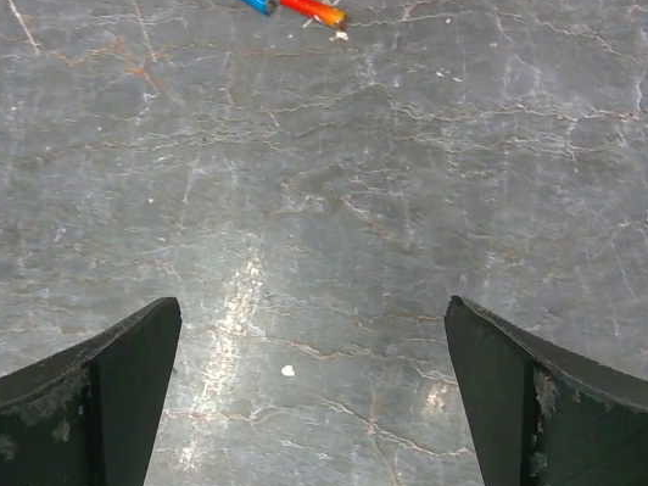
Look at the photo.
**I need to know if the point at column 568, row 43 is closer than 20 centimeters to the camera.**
no

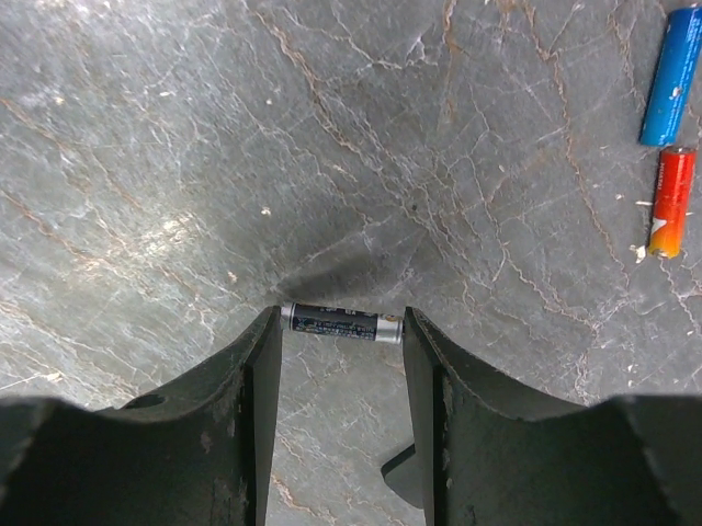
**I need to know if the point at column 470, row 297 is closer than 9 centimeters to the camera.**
no

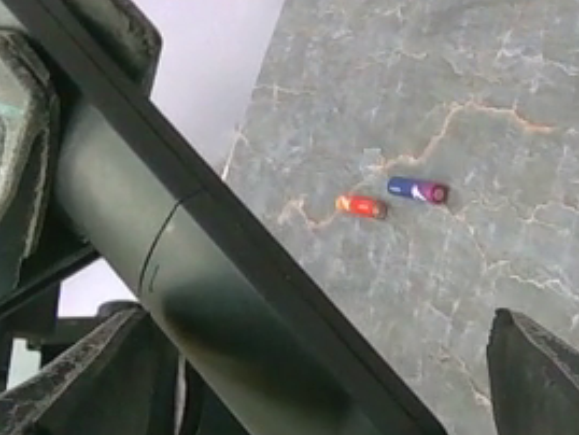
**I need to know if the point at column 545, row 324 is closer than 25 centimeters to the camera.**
no

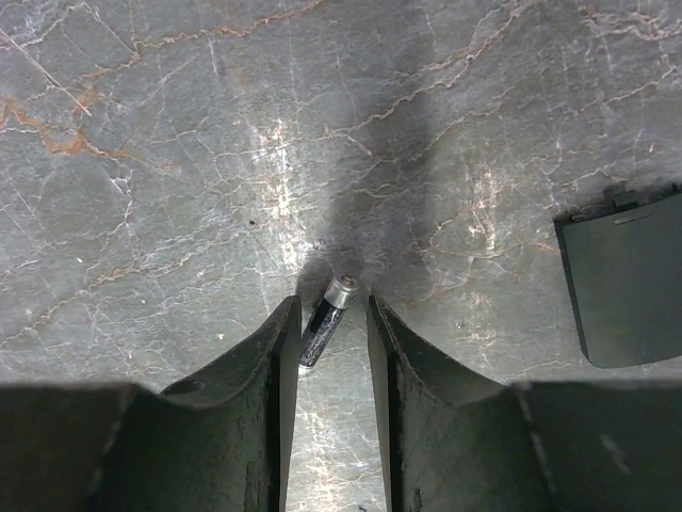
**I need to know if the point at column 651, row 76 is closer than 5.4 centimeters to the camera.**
no

